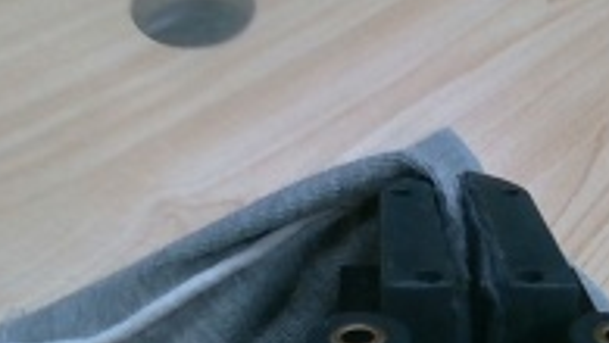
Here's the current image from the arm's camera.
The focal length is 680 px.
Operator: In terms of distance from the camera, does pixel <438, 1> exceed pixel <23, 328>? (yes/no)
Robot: Yes
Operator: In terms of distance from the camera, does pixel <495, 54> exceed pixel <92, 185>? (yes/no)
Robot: Yes
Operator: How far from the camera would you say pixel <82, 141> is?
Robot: That's 247 mm.
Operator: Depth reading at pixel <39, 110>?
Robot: Its depth is about 254 mm.
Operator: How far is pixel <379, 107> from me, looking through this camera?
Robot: It's about 260 mm away.
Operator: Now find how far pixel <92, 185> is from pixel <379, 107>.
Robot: The distance is about 106 mm.
